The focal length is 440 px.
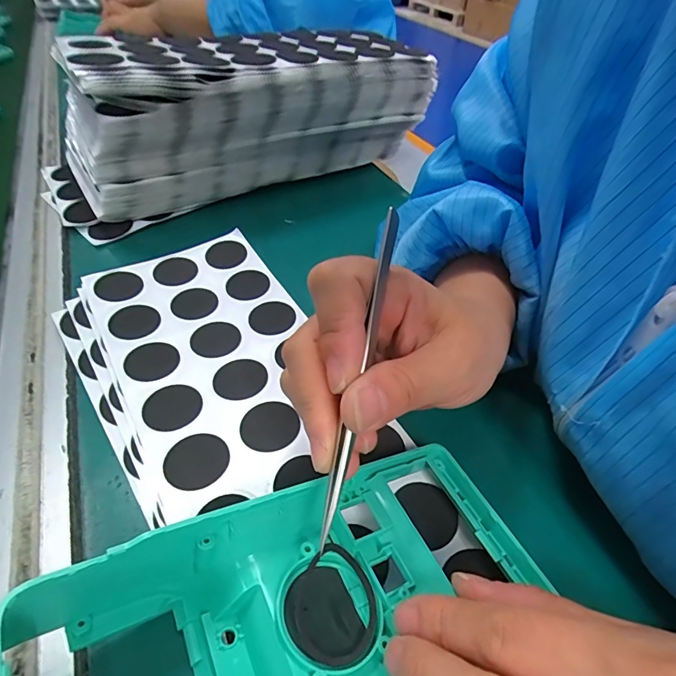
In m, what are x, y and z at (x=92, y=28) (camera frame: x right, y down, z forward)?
(-0.392, -0.495, 0.704)

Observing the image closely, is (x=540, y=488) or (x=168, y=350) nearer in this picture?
(x=540, y=488)

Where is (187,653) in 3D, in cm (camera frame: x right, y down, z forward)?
(-5.4, 11.4, 15.9)

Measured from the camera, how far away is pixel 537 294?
220mm

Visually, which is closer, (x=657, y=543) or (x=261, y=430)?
(x=657, y=543)

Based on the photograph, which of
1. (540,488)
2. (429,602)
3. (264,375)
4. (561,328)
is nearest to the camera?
(429,602)

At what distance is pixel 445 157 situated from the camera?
32.7 centimetres

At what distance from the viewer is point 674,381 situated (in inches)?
5.83

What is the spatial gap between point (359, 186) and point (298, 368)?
0.334 meters

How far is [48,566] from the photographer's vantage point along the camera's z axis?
0.179m

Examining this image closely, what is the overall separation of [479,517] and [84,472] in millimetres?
183

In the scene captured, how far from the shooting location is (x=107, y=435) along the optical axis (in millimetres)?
223

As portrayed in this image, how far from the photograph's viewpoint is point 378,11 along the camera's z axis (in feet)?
2.481

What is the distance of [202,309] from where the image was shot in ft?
0.930

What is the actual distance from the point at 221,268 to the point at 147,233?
0.095 meters

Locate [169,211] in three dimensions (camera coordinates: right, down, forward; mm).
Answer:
(-143, -107, 372)

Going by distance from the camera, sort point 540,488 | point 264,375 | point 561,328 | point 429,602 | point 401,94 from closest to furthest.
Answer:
point 429,602 → point 561,328 → point 540,488 → point 264,375 → point 401,94

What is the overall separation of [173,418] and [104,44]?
0.967 feet

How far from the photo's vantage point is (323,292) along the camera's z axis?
147mm

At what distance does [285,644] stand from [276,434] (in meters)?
0.091

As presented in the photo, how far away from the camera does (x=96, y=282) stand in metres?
0.291

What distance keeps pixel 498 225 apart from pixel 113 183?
10.84 inches

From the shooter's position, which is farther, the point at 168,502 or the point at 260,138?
the point at 260,138
